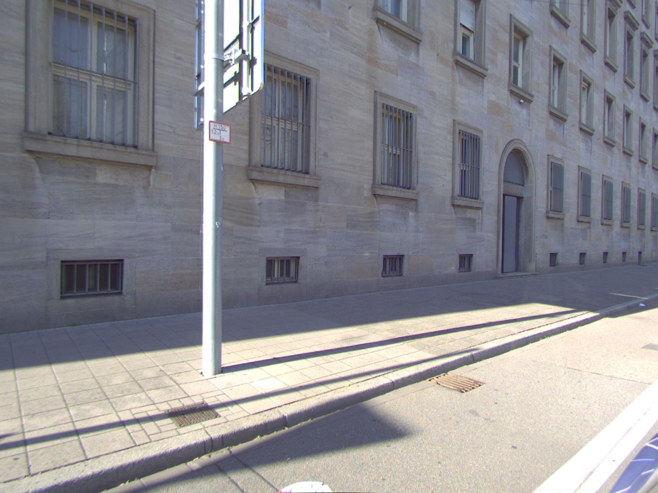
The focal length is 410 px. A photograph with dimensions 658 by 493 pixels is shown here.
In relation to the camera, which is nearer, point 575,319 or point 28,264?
point 28,264

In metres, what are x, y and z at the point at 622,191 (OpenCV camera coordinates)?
(16.06, -2.92, 22.24)

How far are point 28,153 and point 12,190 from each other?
0.52m

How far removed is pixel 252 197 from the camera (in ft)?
25.3

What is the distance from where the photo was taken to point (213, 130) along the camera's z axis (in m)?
4.14

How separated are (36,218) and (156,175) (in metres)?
1.73

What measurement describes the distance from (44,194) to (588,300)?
36.4ft

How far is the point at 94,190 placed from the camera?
601 centimetres

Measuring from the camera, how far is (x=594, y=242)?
64.2 feet

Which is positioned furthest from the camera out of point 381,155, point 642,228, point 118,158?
point 642,228

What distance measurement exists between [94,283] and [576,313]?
880cm

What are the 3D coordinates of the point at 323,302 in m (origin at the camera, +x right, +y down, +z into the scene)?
(-0.10, 1.08, 8.17)

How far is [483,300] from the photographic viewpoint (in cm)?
918

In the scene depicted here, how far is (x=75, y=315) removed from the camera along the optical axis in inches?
232

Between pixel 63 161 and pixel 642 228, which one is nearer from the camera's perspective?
pixel 63 161

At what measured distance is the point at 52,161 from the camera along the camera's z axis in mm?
5669

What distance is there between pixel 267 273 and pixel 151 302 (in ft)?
7.59

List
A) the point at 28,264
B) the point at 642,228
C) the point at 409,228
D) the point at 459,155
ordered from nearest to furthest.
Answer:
the point at 28,264 < the point at 409,228 < the point at 459,155 < the point at 642,228

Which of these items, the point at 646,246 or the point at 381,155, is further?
the point at 646,246

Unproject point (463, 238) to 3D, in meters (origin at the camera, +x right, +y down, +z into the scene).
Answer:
(4.08, -0.25, 12.32)

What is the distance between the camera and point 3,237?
5.35m

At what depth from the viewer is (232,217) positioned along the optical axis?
7442mm

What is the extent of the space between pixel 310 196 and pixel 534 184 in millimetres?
10632
